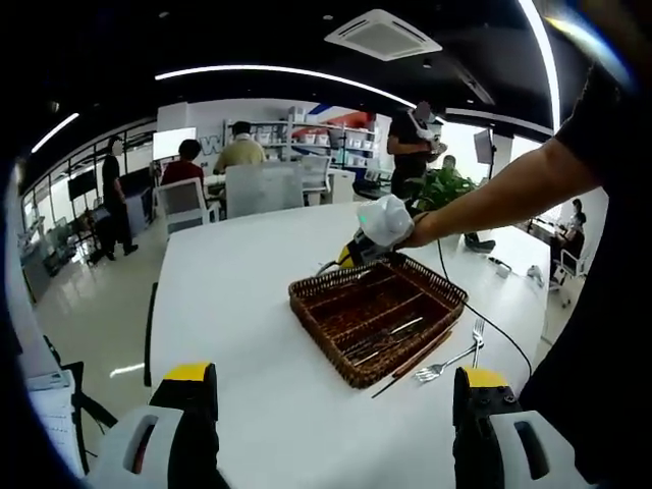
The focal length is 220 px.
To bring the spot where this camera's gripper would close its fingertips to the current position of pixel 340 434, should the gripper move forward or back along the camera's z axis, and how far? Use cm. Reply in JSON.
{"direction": "forward", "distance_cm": 9.8}

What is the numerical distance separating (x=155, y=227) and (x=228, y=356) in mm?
3573

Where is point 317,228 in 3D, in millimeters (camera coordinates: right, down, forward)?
(-85, -145, 861)

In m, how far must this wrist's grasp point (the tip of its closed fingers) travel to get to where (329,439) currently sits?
0.201

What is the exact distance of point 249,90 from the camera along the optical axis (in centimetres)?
338.7

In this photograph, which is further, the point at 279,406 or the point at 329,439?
the point at 279,406

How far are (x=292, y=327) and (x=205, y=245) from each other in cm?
52.1

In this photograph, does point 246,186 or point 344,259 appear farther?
point 246,186

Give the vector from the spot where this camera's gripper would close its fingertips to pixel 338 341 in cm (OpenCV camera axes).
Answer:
(0.3, 7.9, 21.9)

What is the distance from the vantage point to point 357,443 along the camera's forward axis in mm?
209

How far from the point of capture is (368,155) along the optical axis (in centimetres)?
541.5

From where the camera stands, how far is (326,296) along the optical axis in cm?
48.0

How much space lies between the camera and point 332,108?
15.134ft

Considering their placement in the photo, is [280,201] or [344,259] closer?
[344,259]

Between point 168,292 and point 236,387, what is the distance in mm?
347

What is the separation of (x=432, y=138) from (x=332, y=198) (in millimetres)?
2012

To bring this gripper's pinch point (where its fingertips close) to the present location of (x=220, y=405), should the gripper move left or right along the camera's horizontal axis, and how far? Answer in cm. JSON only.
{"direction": "left", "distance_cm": 17.0}

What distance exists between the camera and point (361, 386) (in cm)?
29.0

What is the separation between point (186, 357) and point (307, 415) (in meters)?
0.237

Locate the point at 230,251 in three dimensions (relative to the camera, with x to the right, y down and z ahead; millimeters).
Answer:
(-357, -45, 650)

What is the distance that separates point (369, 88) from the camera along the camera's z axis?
10.889ft

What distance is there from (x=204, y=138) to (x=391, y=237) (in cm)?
553.8

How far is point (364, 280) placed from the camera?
0.548 meters

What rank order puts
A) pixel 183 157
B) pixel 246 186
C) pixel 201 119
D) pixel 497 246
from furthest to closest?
pixel 201 119
pixel 183 157
pixel 246 186
pixel 497 246

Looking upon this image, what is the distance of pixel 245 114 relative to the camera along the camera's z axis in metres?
3.859

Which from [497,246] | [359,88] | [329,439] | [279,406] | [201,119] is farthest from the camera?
[359,88]

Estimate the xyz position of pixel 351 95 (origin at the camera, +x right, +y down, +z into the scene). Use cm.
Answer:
(35.2, -439.0, 429.0)
